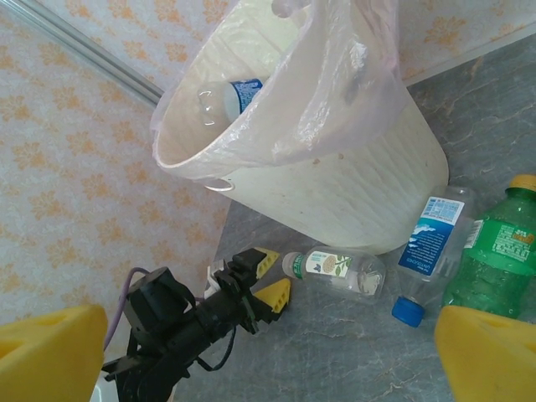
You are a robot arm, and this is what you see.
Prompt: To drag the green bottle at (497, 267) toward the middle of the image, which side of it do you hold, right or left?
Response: left

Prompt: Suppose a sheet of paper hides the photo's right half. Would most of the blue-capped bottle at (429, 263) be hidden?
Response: yes

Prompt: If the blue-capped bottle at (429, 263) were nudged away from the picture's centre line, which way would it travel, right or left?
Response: right

